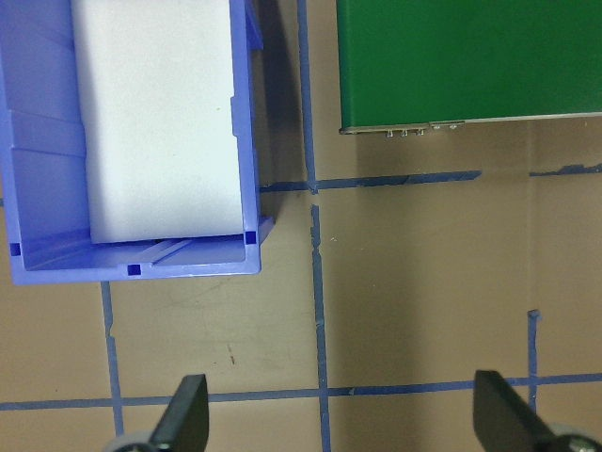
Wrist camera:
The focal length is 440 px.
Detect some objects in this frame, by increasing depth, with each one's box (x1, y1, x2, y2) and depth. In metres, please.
1. blue plastic bin: [0, 0, 273, 284], 0.374 m
2. white foam sheet: [71, 0, 243, 243], 0.431 m

